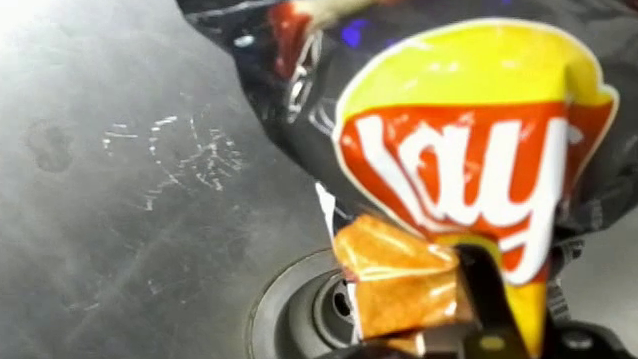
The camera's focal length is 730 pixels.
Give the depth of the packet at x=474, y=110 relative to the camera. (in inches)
about 5.3 inches
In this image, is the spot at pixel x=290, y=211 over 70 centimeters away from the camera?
no
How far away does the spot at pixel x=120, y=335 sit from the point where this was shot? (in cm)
about 37.1 centimeters
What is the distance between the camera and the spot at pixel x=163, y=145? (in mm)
about 334 millimeters
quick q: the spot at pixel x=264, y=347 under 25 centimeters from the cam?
no
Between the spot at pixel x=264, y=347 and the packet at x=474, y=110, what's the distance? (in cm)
about 26.7 centimeters
